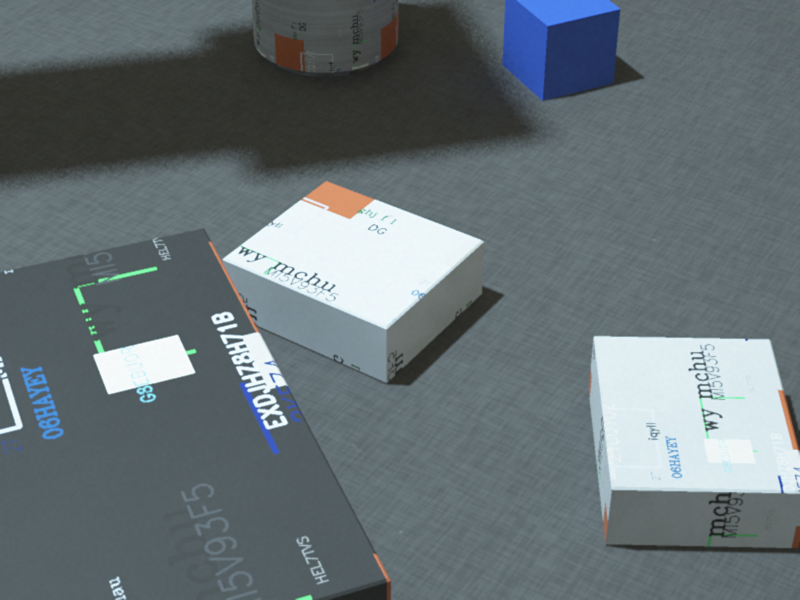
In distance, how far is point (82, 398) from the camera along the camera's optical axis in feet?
1.751

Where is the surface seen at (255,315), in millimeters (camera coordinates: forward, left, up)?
(663, 61, -7)

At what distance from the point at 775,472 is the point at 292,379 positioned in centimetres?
19.8

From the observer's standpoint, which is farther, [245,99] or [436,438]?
[245,99]

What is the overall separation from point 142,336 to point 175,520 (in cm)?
9.4

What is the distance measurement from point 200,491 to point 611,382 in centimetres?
17.5

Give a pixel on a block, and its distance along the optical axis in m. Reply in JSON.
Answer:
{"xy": [560, 44], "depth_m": 0.804}

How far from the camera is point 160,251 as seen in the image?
1.977ft

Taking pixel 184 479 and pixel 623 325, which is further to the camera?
pixel 623 325

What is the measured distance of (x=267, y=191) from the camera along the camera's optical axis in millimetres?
750

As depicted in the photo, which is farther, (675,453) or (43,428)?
(675,453)

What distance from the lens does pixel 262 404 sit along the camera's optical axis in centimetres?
53.1

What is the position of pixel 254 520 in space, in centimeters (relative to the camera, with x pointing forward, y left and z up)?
(48.8, 4.5, -6.9)

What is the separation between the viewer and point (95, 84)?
83.2cm

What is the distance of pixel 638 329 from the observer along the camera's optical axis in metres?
0.666

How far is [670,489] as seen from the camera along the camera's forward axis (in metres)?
0.548

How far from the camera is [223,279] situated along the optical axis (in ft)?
1.930

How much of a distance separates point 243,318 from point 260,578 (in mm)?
127
